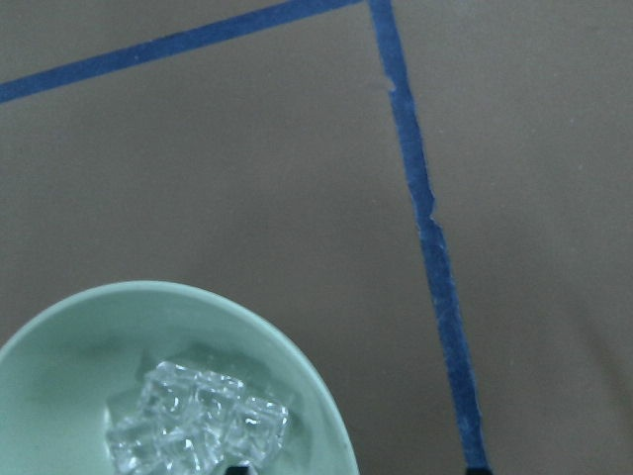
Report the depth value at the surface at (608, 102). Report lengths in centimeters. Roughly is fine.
Approx. 18 centimeters.
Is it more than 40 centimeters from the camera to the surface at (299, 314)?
No.
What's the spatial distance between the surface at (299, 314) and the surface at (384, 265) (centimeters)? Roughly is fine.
Approx. 4 centimeters.
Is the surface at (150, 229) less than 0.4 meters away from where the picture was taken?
Yes.
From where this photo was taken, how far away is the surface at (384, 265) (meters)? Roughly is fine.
Approx. 0.19 meters.
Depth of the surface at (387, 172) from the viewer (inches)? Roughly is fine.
Approx. 8 inches.
